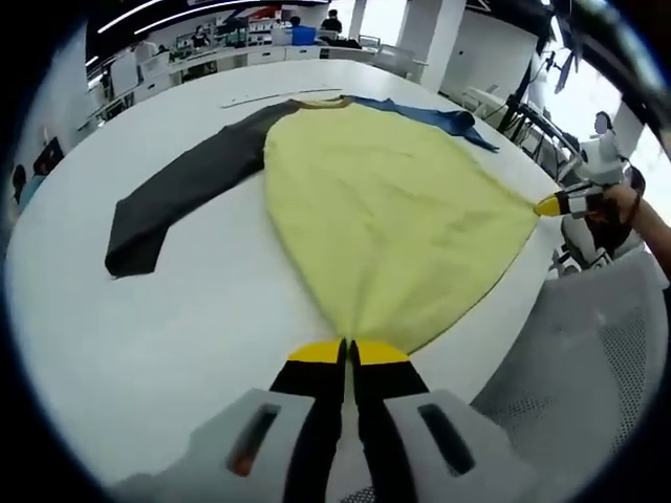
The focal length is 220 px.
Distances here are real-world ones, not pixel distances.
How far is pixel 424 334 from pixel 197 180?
0.869 ft

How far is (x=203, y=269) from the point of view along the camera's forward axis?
148mm

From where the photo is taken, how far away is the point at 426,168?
263mm

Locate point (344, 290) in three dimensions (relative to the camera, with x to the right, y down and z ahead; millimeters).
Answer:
(-1, 29, 147)

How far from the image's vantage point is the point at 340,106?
34.7cm

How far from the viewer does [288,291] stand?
0.494 feet

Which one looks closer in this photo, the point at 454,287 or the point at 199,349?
the point at 199,349

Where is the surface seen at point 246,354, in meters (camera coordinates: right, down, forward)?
(-0.064, 0.069, 0.121)

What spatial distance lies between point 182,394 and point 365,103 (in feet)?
1.671

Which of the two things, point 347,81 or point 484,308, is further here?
point 347,81

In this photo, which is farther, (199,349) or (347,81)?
(347,81)

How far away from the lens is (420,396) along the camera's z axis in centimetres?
6.0

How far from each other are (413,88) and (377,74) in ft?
0.567

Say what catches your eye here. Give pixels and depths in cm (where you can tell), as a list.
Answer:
- yellow garment (389,209): 19.8 cm
- grey mesh chair (587,367)
- white table (156,335)

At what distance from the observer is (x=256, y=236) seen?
0.567ft

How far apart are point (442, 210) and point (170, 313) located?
263 mm

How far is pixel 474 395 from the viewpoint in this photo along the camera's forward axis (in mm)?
118

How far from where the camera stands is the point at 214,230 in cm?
17.0
